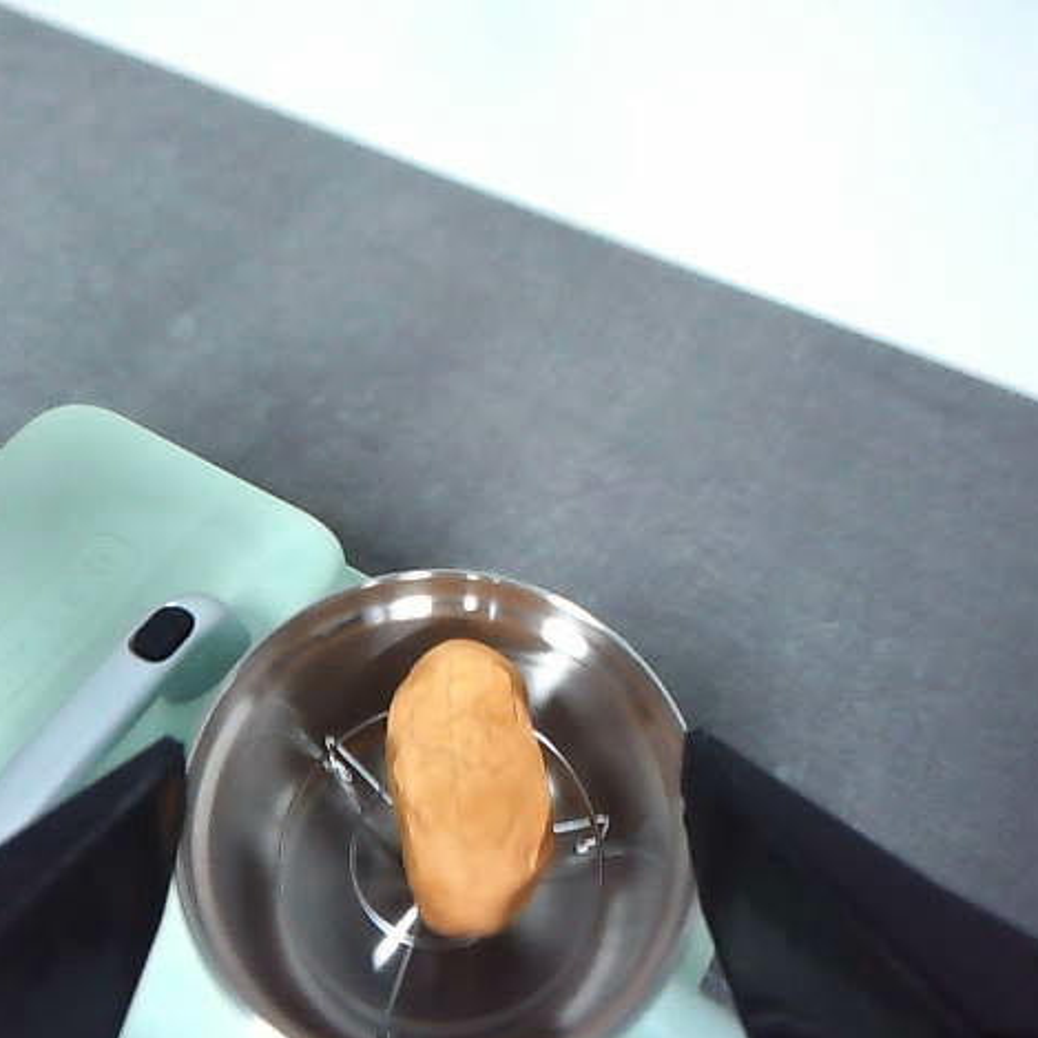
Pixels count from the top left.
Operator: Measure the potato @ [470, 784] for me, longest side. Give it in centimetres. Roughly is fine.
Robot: I'd say 9 centimetres.
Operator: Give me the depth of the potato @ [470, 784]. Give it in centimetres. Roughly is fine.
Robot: Around 30 centimetres.
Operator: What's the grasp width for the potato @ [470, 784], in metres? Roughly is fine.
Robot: 0.05 metres
